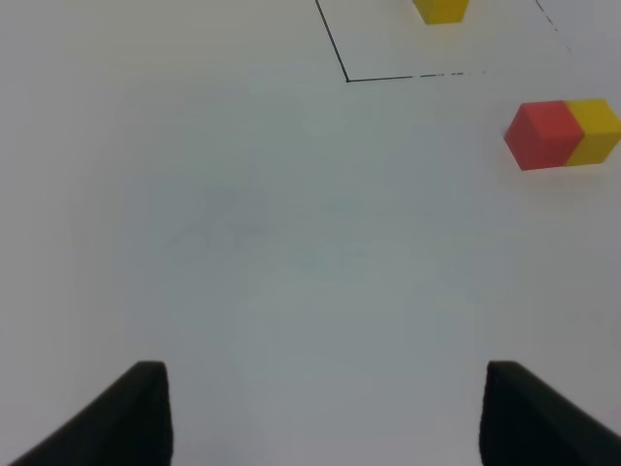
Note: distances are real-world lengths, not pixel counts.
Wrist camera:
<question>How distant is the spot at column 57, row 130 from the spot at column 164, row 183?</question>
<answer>Close to 118mm.</answer>
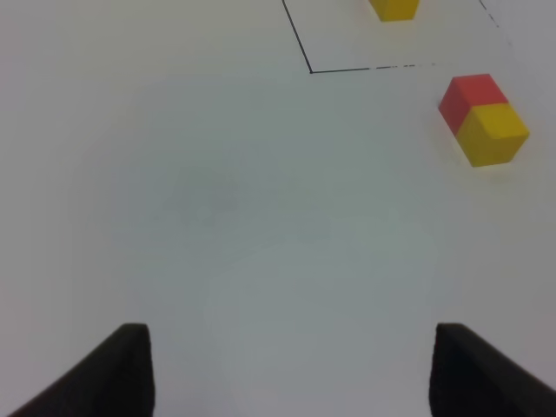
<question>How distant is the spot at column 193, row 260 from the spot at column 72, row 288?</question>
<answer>Close to 92mm.</answer>
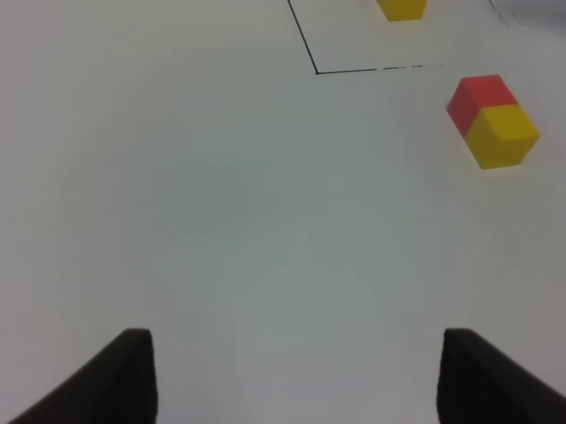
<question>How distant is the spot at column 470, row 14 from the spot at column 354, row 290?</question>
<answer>Close to 458mm.</answer>
